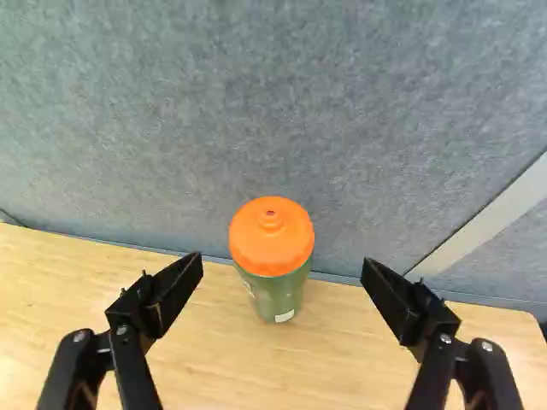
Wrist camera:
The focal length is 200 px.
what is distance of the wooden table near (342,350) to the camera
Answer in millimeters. 281 mm.
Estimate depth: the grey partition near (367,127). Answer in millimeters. 163 mm.
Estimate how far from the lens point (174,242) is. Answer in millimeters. 385 mm.
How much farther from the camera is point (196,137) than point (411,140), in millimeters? 33 mm.
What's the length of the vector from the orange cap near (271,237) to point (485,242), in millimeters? 271 mm.
